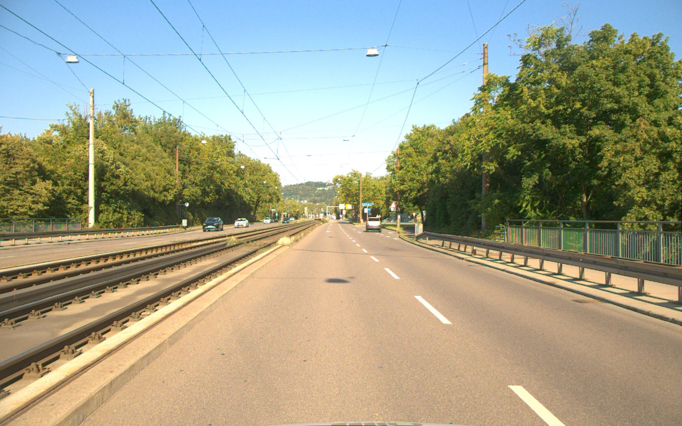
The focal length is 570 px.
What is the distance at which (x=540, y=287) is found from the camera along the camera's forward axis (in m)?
13.2

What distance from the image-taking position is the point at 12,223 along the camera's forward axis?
43.1 metres

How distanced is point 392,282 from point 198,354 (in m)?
7.67

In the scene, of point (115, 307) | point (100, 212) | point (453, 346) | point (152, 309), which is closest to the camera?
point (453, 346)

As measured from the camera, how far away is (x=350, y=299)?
34.2 feet

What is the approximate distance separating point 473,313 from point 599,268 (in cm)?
483

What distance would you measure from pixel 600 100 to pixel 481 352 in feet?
72.0

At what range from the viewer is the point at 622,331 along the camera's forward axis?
7967 mm

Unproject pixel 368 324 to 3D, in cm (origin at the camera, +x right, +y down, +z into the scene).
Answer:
(30, 153, 804)

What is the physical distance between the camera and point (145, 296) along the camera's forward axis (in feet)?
34.6

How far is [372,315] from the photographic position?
869cm

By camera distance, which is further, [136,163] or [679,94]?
[136,163]

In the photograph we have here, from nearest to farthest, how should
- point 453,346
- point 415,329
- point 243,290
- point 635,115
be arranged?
point 453,346 < point 415,329 < point 243,290 < point 635,115

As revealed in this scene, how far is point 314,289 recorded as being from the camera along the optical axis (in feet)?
38.7

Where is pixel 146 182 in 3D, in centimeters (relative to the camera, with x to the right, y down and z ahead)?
(-2359, -303, 6770)

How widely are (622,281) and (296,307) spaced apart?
26.9ft

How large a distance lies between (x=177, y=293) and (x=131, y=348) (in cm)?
494

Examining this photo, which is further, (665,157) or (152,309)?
(665,157)

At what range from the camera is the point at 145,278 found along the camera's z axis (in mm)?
13129

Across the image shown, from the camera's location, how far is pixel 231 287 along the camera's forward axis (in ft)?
34.9

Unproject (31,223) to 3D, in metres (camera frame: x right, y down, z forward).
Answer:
(-24.45, 1.06, 44.53)

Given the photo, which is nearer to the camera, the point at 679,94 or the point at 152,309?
the point at 152,309

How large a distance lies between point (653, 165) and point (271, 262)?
15.3 meters
